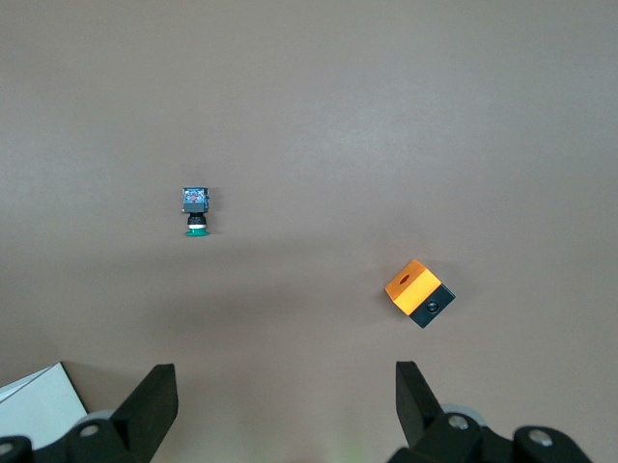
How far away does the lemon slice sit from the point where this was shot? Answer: lemon slice not visible
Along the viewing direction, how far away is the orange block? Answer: 560 mm
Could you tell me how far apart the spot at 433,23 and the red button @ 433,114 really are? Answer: red button not found
